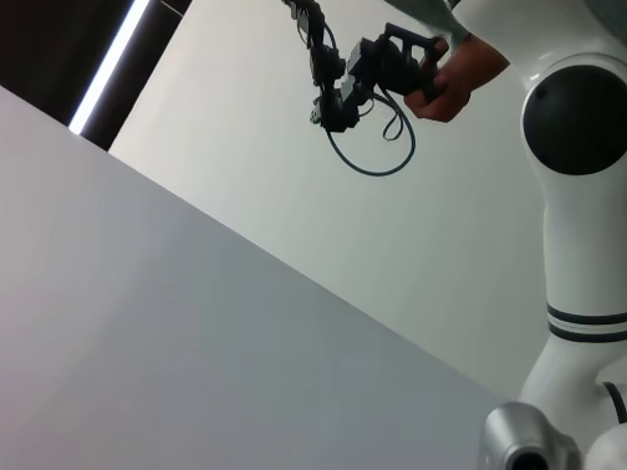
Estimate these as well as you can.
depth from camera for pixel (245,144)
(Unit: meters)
1.916m
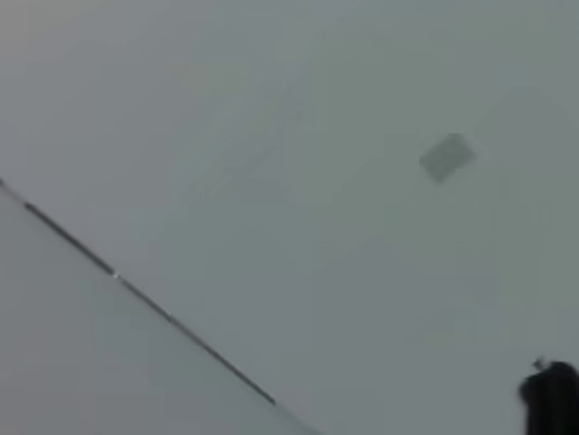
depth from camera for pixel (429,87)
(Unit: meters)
0.812m
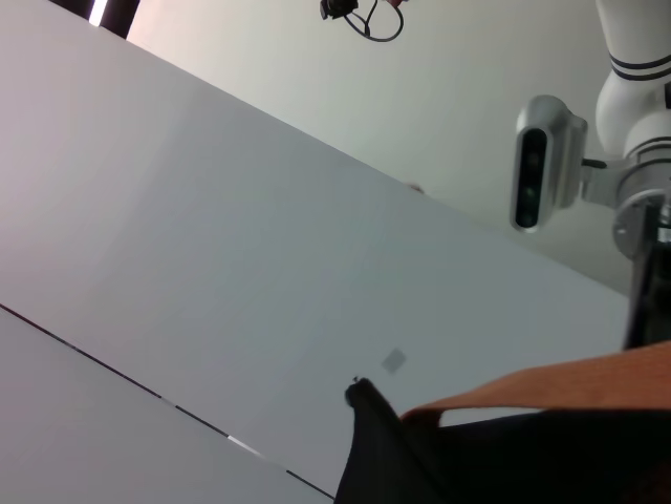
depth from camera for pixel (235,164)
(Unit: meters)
0.824m
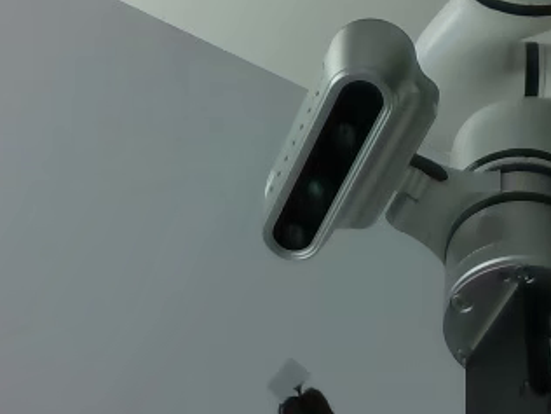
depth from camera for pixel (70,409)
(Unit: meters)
0.807m
